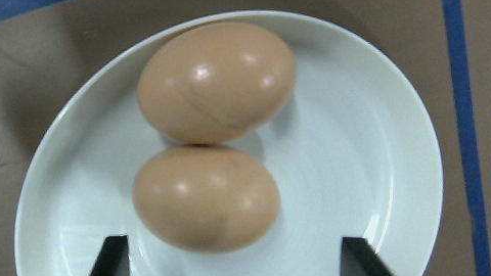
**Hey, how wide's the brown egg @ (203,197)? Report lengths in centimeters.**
3.9

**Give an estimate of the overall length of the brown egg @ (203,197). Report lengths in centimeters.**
5.7

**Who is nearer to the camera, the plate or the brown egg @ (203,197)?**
brown egg

